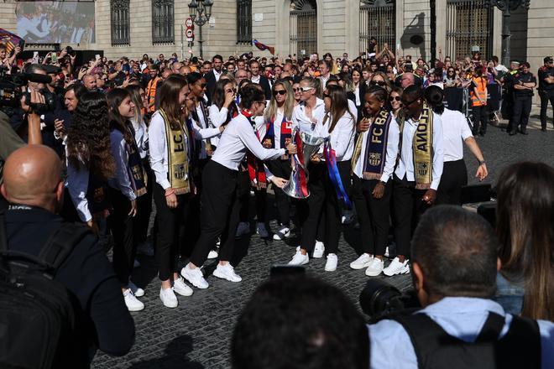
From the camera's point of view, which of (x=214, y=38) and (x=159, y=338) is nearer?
(x=159, y=338)

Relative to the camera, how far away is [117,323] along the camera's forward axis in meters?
2.77

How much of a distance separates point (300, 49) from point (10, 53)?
20848 millimetres

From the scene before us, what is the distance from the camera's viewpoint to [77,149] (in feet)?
18.0

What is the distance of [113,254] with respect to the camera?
6.27 meters

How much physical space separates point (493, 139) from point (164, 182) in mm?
12602

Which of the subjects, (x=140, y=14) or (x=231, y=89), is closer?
(x=231, y=89)

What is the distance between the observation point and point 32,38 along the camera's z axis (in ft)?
149

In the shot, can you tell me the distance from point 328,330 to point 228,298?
16.2ft

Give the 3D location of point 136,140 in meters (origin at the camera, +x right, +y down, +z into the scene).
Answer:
(-1.41, -0.44, 7.40)

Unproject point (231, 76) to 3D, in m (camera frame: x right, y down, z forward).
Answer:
(-0.54, -1.28, 8.80)

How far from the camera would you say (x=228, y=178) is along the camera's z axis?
22.2 ft

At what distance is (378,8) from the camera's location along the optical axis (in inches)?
1210

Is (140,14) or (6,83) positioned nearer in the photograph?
(6,83)

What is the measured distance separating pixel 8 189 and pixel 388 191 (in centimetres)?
484

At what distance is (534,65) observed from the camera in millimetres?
24781

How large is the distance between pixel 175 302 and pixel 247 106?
1915 mm

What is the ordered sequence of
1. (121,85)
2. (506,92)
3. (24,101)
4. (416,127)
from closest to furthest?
(24,101) → (416,127) → (121,85) → (506,92)

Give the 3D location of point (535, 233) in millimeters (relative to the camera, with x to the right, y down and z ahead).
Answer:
(990, 188, 2840)

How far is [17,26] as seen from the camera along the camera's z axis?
48375mm

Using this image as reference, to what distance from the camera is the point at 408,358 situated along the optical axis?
2.10m

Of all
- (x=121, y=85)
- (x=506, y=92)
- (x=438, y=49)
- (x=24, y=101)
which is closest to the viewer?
(x=24, y=101)

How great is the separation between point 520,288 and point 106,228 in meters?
6.30
